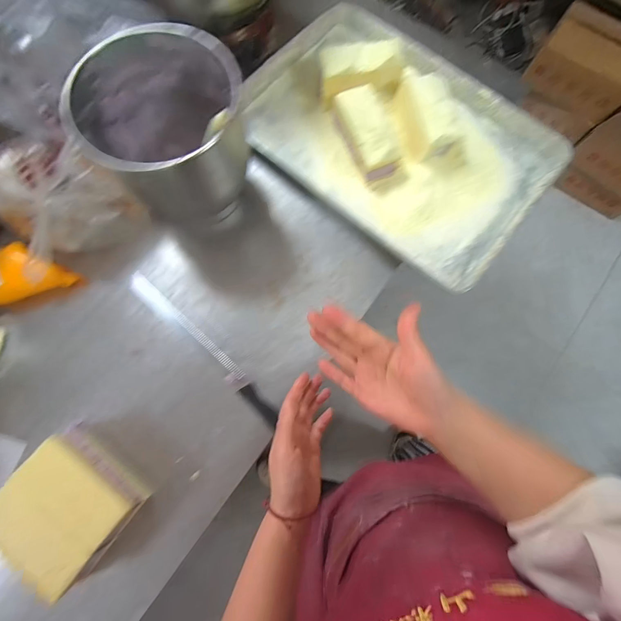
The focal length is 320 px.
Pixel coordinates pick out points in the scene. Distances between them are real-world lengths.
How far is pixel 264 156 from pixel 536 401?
142.6 cm

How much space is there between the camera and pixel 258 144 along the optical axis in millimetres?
584

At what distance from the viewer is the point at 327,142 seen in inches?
24.63

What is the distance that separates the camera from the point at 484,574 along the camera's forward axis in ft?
0.965

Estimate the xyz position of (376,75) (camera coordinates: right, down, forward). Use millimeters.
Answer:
(121, -427, 575)

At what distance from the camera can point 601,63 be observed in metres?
0.980

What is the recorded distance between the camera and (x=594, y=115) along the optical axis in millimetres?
1071

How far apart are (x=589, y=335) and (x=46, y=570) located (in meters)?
1.740

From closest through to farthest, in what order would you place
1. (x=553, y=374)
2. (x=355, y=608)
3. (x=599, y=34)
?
(x=355, y=608) → (x=599, y=34) → (x=553, y=374)

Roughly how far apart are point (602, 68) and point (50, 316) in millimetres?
1625

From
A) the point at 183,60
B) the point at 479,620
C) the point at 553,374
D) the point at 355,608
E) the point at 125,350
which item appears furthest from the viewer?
the point at 553,374

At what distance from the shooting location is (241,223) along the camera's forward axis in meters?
0.644

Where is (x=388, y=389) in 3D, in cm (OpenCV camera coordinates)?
(7.6, 7.8, 31.1)

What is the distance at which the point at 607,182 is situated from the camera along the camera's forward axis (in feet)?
3.977

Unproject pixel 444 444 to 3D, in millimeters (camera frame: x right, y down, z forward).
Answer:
(127, 126, 299)

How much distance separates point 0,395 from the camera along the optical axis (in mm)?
517

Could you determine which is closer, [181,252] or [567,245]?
[181,252]

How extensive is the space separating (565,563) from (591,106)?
141.7 cm

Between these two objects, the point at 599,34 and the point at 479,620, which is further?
the point at 599,34

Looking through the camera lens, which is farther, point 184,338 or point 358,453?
point 358,453

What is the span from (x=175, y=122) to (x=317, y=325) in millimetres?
474

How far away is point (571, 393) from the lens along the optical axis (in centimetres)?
127.6

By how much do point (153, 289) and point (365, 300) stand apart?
38.4cm
